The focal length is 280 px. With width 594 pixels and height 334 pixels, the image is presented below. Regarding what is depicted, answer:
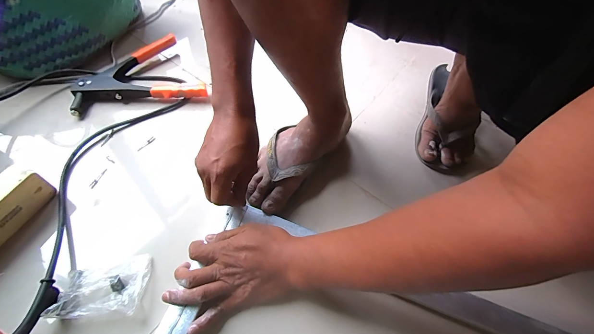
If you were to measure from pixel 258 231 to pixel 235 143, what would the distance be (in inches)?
4.61

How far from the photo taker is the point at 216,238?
36.1 cm

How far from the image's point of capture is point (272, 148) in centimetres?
44.3

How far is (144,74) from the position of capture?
0.587 meters

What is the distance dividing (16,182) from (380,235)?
1.504 feet

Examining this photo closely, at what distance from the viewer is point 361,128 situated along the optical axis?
1.823ft

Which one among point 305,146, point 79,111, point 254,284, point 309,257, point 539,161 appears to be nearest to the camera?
point 539,161

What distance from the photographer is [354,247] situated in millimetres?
252

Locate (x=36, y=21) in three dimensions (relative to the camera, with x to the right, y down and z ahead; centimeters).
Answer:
(-48.7, -27.2, 49.8)

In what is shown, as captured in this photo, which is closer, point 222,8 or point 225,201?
point 222,8

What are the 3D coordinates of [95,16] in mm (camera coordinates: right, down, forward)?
(-416, -311, 553)

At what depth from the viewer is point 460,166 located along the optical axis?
1.706 ft

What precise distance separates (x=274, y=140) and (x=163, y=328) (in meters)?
0.296

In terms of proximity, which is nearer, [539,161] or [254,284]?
[539,161]

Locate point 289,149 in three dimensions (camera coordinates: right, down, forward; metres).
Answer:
(-0.012, -0.028, 0.432)

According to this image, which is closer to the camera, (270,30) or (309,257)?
(270,30)

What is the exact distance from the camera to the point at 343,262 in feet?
0.853

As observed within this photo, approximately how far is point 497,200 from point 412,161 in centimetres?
37.2

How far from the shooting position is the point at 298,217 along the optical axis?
0.428 metres

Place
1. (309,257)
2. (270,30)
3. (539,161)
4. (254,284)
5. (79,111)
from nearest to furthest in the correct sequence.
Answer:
(539,161)
(270,30)
(309,257)
(254,284)
(79,111)

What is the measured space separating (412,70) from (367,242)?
592 millimetres

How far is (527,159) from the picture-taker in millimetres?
152

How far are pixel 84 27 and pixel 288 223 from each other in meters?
0.576
